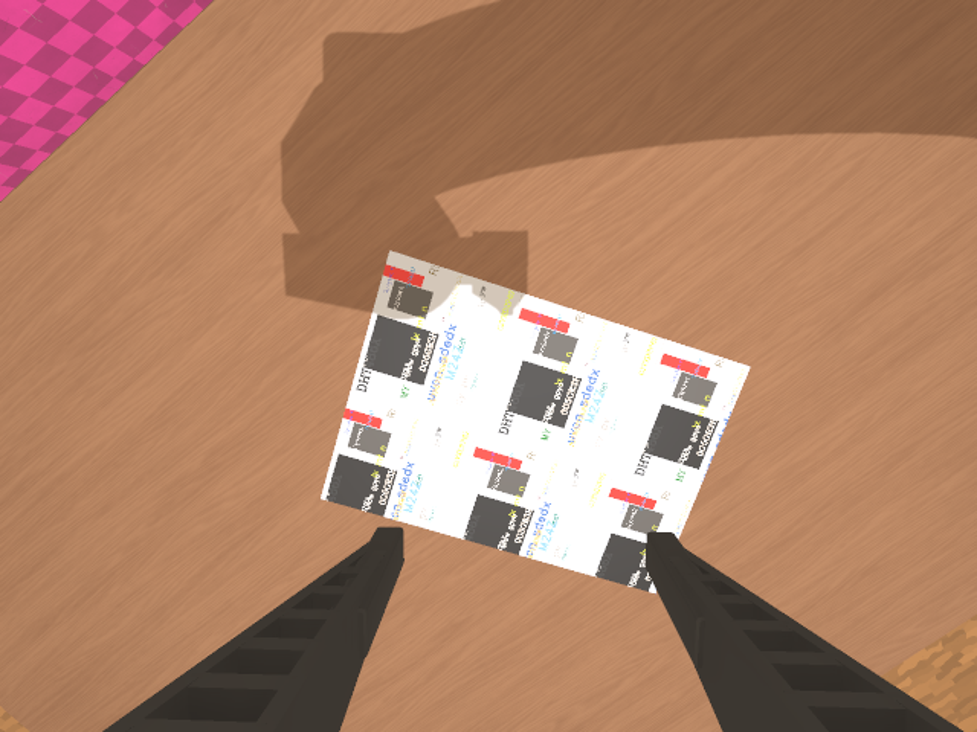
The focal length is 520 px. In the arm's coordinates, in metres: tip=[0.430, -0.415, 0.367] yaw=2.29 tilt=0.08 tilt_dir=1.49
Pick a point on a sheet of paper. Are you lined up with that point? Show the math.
Sheet of paper: pixel (525, 423)
Going straight down, the gripper lands at: (494, 361)
Gap right in the image ≈ 0.025 m
Gap up in the image ≈ -0.050 m
Image right, in the arm's axes = (cos(yaw), sin(yaw)) = (cos(2.29), sin(2.29)) = (-0.659, 0.752)
Image up, in the arm's axes = (-sin(yaw), cos(yaw)) = (-0.752, -0.659)
Move = gap right · image right + gap up · image up = 0.025 · (-0.659, 0.752) + (-0.050) · (-0.752, -0.659) = (0.021, 0.052) m
Target = tip + move = (0.430, -0.415) + (0.021, 0.052) = (0.451, -0.363) m
Distance to move = √(0.021² + 0.052²) = 0.056 m
Lined up (within 0.02 m)? 0.056 ≥ 0.02, so no
